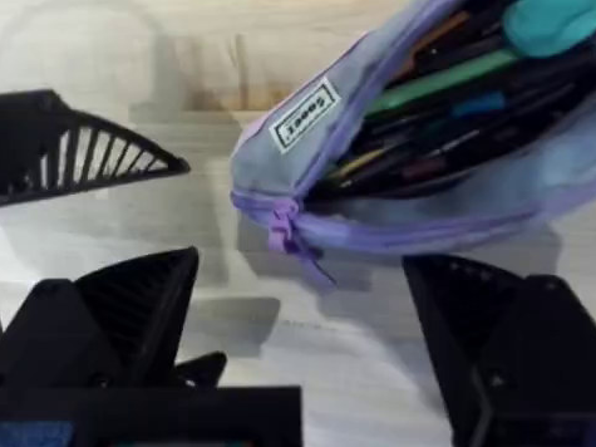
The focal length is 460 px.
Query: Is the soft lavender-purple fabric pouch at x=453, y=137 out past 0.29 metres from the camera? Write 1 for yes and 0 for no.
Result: 0
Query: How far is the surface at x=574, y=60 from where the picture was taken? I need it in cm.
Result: 20.2
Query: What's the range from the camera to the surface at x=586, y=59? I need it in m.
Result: 0.201
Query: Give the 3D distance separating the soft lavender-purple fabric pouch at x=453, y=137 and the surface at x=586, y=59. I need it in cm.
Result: 6.3
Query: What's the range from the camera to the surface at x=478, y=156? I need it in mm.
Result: 225
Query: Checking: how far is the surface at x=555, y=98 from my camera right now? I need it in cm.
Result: 21.2
